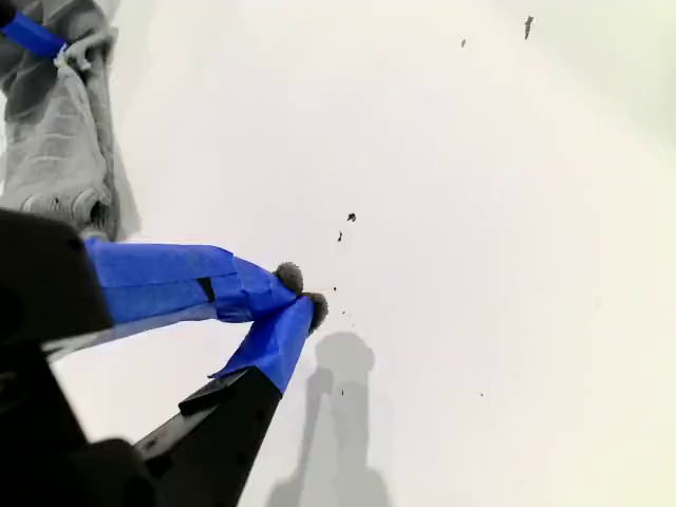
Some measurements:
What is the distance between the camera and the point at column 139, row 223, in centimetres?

It's about 25.9 centimetres away.

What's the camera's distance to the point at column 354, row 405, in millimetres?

Estimated at 152 millimetres.

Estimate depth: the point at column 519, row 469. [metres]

Around 0.121 metres.

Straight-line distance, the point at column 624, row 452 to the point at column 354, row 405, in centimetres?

Around 7.4 centimetres, point to point.

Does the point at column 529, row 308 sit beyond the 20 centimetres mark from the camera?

no

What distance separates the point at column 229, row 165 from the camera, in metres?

Estimated at 0.231 metres.

